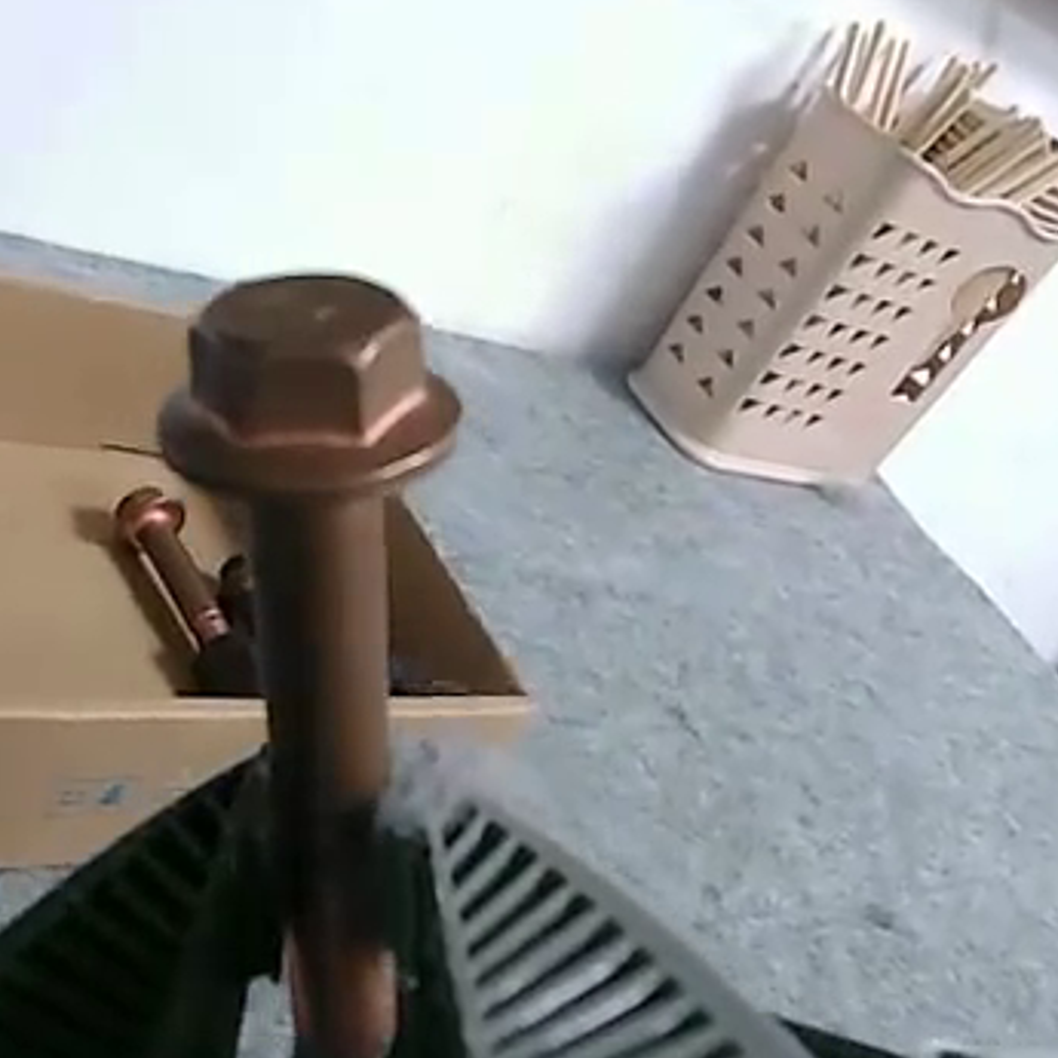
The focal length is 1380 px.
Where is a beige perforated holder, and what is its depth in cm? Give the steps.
Pixel: (844, 292)
Opposite edges: (745, 470), (939, 176)
Span in pixels = sqrt((939 - 745)^2 + (470 - 176)^2) = 352 px
Actual span: about 15.3 cm
Depth = focal length * actual span / span in pixels = 1380 * 15.3 / 352 = 60.0 cm
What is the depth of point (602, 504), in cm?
58.1
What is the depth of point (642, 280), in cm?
65.5
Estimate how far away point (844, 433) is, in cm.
67.6
